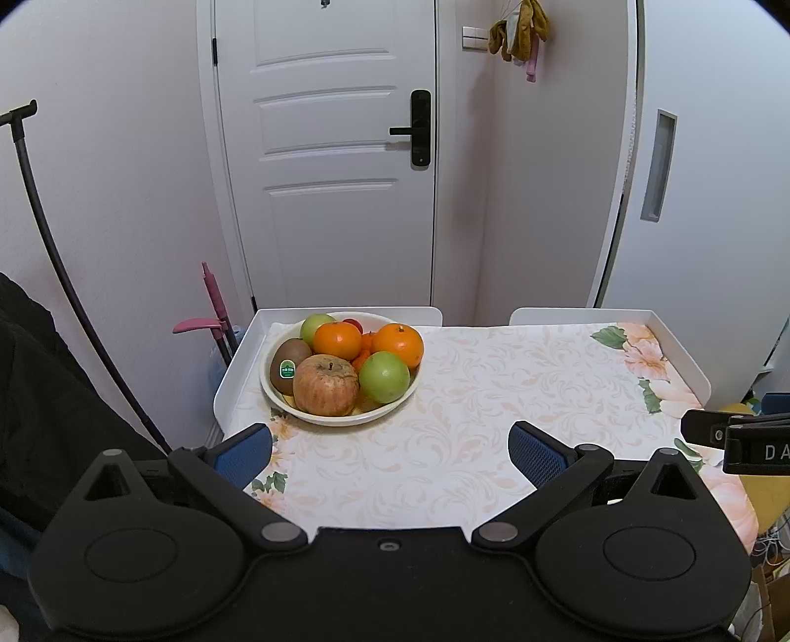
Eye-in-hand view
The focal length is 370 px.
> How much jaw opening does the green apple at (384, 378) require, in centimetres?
About 5.1 cm across.
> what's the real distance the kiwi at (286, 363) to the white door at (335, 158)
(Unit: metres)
roughly 1.008 m
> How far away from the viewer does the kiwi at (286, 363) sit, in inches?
Roughly 16.0 in.
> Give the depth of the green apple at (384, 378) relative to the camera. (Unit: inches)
About 14.3 in.
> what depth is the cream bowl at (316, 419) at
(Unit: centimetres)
36.2 cm from the camera.
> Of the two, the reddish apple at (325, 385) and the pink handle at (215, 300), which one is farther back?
The pink handle sits farther back.
